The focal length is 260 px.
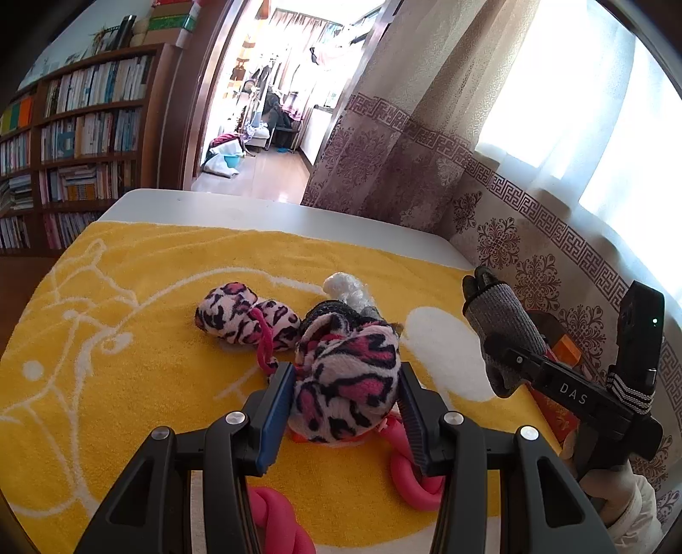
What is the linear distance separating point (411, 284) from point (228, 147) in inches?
112.26

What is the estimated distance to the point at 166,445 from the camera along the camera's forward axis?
5.8 cm

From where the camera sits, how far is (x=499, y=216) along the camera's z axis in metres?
0.500

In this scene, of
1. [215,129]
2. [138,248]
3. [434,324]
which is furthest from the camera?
[215,129]

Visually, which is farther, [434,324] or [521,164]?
[521,164]

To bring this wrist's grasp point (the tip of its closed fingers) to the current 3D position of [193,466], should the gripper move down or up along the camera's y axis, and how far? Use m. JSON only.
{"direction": "down", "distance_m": 0.018}

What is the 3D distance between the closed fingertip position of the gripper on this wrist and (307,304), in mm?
160

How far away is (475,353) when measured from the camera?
313 millimetres

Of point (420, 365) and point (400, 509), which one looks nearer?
point (400, 509)

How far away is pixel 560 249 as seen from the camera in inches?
14.43

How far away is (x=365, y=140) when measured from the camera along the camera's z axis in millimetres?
466

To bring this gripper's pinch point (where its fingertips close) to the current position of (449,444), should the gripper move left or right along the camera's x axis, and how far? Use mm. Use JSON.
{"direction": "right", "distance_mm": 32}

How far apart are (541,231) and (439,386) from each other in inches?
17.11

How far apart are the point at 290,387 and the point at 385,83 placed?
540 millimetres

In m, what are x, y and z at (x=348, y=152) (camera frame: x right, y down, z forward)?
(0.006, -0.305, 0.478)

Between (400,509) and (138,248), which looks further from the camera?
(138,248)

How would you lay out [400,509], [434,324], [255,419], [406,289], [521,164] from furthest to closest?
[521,164], [406,289], [434,324], [400,509], [255,419]

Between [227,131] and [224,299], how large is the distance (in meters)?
3.652

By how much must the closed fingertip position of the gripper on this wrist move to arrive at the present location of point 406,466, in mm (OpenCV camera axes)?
(43, 84, 26)

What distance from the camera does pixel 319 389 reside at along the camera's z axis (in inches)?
3.89

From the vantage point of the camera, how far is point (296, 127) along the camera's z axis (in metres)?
3.459

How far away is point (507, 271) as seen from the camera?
1.685 ft

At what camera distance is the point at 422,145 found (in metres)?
0.534

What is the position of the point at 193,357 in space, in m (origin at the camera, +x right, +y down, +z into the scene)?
(-0.121, 0.045, 0.181)

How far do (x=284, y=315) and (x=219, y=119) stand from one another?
3523 mm

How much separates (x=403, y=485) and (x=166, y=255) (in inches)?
12.68

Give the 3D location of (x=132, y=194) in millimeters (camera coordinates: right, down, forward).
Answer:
(-399, -199, 342)
